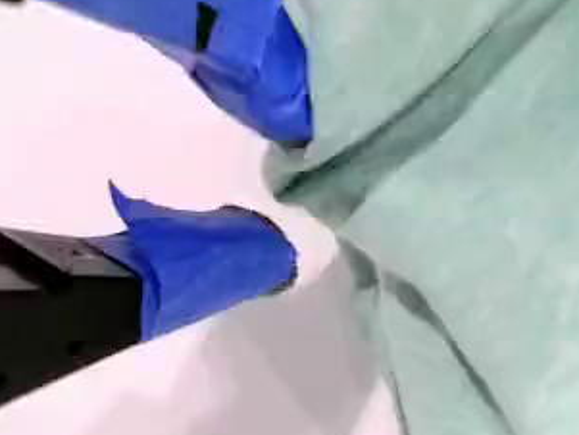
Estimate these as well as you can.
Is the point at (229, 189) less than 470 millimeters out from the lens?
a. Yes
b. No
a. Yes

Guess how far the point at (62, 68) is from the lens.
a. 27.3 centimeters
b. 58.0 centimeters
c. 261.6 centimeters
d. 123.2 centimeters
a. 27.3 centimeters

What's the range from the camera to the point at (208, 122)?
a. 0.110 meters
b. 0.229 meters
b. 0.229 meters

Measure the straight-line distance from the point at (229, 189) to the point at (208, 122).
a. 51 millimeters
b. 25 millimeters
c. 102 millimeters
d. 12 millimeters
b. 25 millimeters

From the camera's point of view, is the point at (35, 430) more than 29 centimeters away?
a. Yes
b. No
b. No

